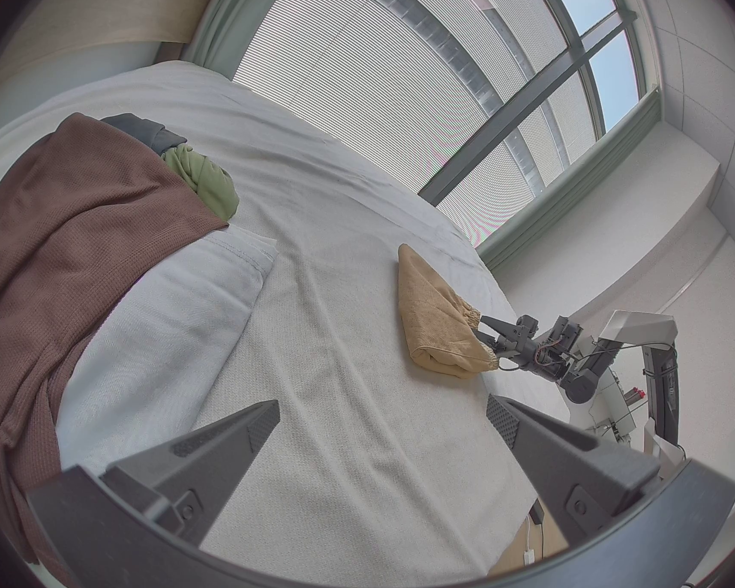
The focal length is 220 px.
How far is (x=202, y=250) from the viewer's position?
7.05 inches

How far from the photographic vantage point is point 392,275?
1.435 feet

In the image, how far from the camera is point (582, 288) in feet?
4.487

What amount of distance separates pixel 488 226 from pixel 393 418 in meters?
1.894

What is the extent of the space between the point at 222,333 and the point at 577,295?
2224mm

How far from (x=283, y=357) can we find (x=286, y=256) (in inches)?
5.49

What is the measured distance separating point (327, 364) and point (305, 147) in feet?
2.078

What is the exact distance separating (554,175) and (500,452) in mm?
2099

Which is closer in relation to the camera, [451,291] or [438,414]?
[438,414]

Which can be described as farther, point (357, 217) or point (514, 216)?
point (514, 216)

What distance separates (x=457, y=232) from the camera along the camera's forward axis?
136.7 centimetres

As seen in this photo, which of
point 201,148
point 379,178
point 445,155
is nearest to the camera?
point 201,148

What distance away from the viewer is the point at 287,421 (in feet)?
0.571

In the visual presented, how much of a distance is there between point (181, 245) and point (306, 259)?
0.548ft

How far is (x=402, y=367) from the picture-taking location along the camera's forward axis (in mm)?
305

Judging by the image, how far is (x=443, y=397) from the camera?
316mm

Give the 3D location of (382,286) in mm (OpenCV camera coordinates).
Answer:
(26, -14, 392)

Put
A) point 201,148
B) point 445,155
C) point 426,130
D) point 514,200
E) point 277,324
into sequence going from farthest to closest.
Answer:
1. point 514,200
2. point 445,155
3. point 426,130
4. point 201,148
5. point 277,324

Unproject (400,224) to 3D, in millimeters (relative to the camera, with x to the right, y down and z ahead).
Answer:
(99, -214, 661)

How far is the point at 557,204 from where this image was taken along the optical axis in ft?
4.646

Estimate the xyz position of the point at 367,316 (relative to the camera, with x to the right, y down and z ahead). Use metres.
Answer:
(0.001, 0.032, 0.325)

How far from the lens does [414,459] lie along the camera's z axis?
0.219m

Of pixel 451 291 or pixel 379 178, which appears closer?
pixel 451 291
